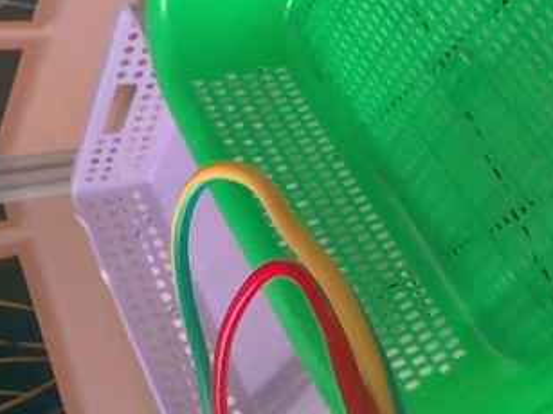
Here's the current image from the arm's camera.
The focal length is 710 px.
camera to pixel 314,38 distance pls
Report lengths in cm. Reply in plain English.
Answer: Depth: 49.2 cm.
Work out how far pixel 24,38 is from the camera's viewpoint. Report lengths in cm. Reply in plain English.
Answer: Roughly 66.6 cm from the viewpoint.
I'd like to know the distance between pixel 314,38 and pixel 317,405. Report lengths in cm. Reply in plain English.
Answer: Straight line: 24.5 cm.
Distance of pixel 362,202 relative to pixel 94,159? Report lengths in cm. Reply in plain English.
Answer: That's roughly 34.1 cm.
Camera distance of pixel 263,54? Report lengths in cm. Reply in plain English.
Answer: Somewhere near 50.2 cm.
